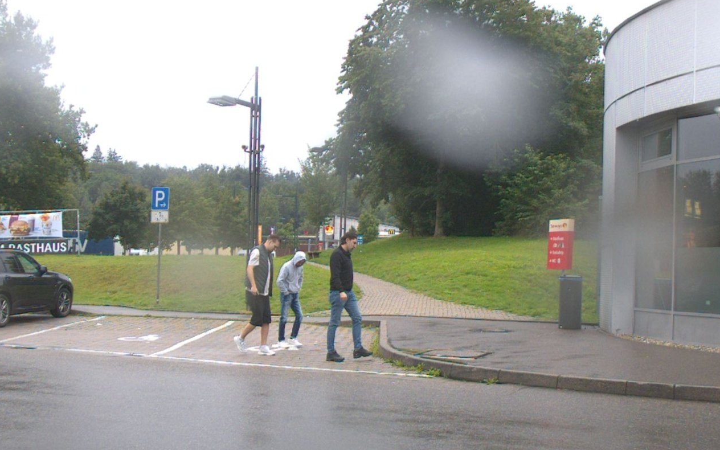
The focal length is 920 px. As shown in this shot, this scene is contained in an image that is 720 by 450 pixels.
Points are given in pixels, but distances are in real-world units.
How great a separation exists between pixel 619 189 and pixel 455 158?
33.8 metres

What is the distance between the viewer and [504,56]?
4408cm

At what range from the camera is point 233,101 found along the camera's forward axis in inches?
860

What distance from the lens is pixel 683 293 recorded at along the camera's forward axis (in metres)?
15.6

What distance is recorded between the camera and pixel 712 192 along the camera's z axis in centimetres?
2216

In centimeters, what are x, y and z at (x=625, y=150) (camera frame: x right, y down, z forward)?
(490, -130, 1716)

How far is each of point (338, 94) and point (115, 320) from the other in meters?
26.7

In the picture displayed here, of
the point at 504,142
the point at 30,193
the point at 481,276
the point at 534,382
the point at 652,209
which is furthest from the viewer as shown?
the point at 30,193

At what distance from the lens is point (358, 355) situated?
13.8 meters

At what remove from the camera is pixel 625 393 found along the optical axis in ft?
33.8

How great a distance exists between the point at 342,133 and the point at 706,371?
111ft

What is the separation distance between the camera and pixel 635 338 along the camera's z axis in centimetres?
1615

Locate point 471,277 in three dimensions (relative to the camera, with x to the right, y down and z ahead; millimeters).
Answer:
(3462, 1539, 28512)

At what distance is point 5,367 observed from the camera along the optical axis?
40.9 feet

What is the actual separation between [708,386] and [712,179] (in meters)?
13.3

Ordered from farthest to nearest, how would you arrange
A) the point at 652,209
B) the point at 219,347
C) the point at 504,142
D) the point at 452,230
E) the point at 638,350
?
the point at 452,230, the point at 504,142, the point at 652,209, the point at 219,347, the point at 638,350

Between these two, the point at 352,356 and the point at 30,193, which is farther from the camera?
the point at 30,193

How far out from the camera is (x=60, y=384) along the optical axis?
10963mm

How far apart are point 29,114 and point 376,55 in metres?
22.6

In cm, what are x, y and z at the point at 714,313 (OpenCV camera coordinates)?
(560, 134, 1473)

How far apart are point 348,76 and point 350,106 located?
1598 millimetres

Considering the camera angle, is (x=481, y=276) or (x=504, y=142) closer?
(x=481, y=276)

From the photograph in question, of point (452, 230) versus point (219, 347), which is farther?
point (452, 230)
